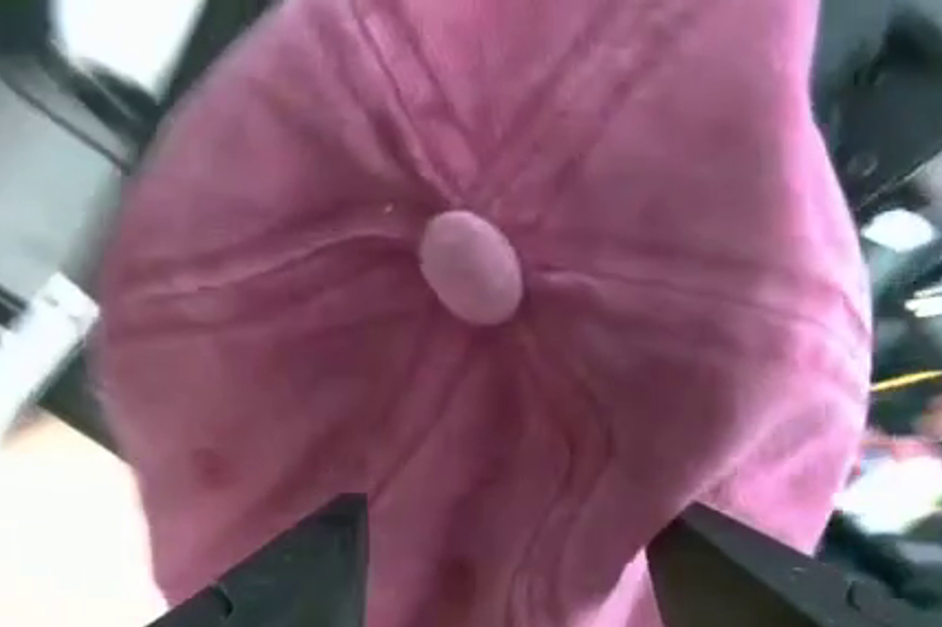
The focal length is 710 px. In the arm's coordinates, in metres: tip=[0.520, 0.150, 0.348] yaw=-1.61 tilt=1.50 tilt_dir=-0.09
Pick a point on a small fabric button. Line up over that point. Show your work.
Small fabric button: at (472, 265)
Where the gripper would land: (520, 518)
Gap right in the image ≈ -0.025 m
Gap up in the image ≈ 0.007 m
Image right, in the arm's axes = (cos(yaw), sin(yaw)) = (cos(-1.61), sin(-1.61)) = (-0.039, -0.999)
Image up, in the arm's axes = (-sin(yaw), cos(yaw)) = (0.999, -0.039)
Move = gap right · image right + gap up · image up = -0.025 · (-0.039, -0.999) + 0.007 · (0.999, -0.039) = (0.008, 0.025) m
New position = tip + move = (0.520, 0.150) + (0.008, 0.025) = (0.528, 0.175) m
Distance to move = √(0.008² + 0.025²) = 0.026 m
Lined up already (within 0.02 m)? 0.026 ≥ 0.02, so no
